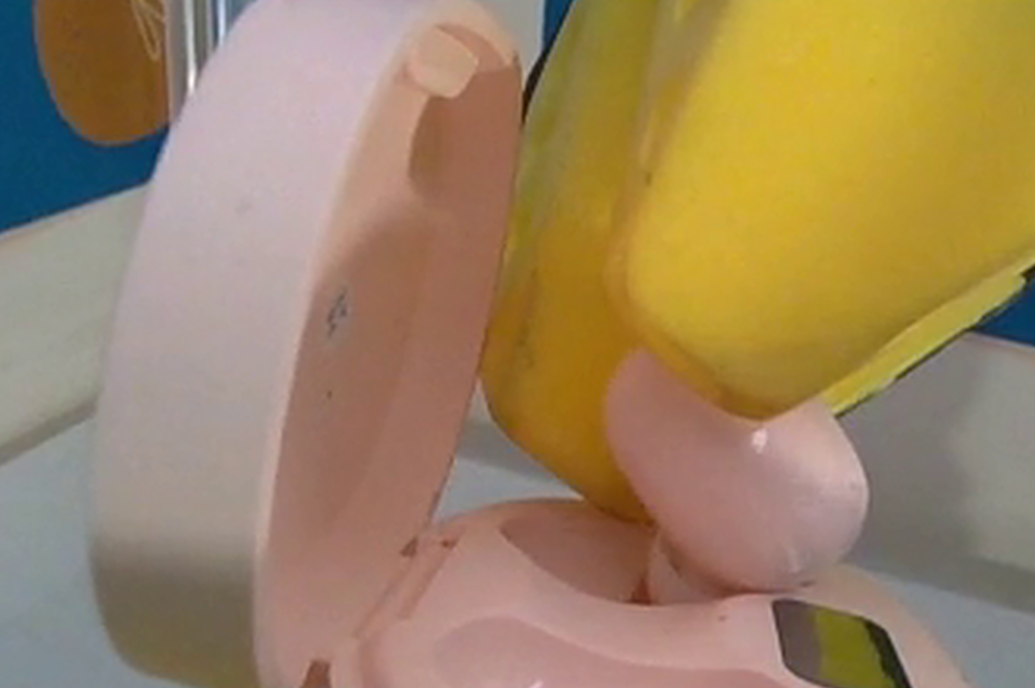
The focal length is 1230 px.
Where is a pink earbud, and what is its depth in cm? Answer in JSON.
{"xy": [758, 501], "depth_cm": 7.9}
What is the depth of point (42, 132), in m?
0.717
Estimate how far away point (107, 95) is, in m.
0.759
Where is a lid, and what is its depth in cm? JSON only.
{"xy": [320, 242], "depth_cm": 5.7}
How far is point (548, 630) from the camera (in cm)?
6.9
